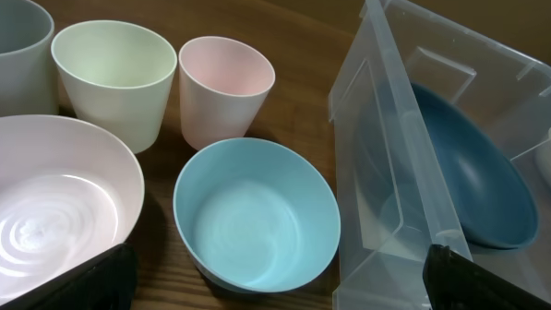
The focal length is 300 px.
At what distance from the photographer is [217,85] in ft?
0.92

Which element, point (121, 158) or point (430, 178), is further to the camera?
point (121, 158)

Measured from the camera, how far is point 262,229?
0.25 metres

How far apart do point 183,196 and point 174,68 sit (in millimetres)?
89

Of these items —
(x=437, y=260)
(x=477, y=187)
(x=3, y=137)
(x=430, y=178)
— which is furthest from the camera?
(x=477, y=187)

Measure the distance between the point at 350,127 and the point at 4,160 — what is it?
277 mm

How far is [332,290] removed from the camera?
0.23 metres

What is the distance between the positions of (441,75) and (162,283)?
39.0cm

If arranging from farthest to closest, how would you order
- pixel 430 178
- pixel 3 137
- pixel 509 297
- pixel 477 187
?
pixel 477 187 > pixel 3 137 > pixel 430 178 > pixel 509 297

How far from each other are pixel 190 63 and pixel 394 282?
215 mm

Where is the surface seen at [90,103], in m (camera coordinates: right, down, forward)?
(-0.119, -0.033, 0.195)

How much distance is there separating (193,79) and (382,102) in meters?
0.14

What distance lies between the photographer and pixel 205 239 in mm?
225

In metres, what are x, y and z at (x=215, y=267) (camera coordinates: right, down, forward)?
(-0.043, 0.080, 0.215)

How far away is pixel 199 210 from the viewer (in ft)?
0.77

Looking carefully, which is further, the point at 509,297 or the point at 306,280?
the point at 306,280

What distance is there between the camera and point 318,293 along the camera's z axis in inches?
8.97

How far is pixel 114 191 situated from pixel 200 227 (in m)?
0.07

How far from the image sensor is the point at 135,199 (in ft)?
0.62

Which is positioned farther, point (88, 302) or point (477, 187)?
point (477, 187)

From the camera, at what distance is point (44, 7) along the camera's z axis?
339mm

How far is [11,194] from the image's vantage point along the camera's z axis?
0.655ft

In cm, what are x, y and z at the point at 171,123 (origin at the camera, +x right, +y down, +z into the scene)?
(-10.0, -3.1, 28.9)
